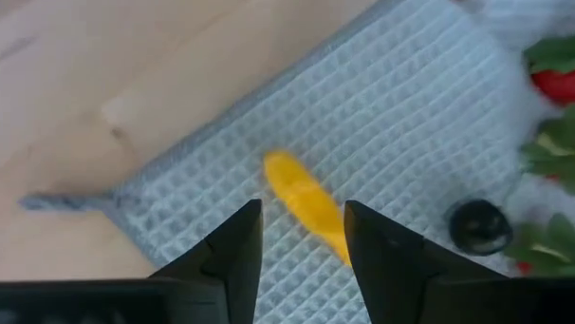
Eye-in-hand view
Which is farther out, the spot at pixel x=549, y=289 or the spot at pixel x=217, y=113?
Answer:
Farther: the spot at pixel x=217, y=113
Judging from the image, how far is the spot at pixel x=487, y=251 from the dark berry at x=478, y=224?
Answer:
It's about 12 millimetres.
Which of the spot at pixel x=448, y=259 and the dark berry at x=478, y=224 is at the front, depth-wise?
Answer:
The spot at pixel x=448, y=259 is closer.
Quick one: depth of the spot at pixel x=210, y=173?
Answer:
Maybe 124 millimetres.
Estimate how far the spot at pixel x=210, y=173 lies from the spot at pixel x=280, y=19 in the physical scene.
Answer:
roughly 72 millimetres
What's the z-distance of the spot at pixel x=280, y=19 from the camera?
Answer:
133 millimetres from the camera.
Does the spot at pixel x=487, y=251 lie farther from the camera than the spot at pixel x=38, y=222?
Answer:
Yes.
